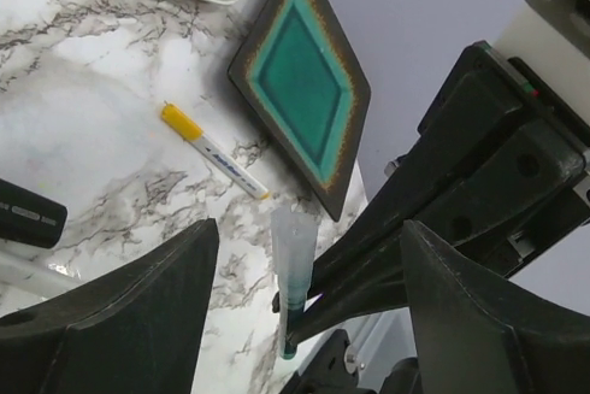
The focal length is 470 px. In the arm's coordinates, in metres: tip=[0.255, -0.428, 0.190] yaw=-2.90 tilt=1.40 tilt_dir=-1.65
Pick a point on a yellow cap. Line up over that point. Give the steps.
Yellow cap: pixel (182, 123)
Spot straight below the gripper: (17, 267)
Offset right in the picture ≈ 0.090 m
Offset up in the picture ≈ 0.111 m
Picture right, in the arm's axes = (cos(yaw), sin(yaw)) = (cos(-2.90), sin(-2.90)) = (-0.971, -0.239)
Picture up, in the arm's axes = (-sin(yaw), cos(yaw)) = (0.239, -0.971)
Move = offset right × picture right + offset up × picture up = 0.090 × (-0.971, -0.239) + 0.111 × (0.239, -0.971) = (-0.061, -0.129) m
Target = tip + move = (0.255, -0.428) + (-0.061, -0.129) = (0.194, -0.557) m
Distance to move = √((-0.061)² + (-0.129)²) = 0.143 m
Lined up before moving (within 0.02 m)? 0.143 ≥ 0.02, so no
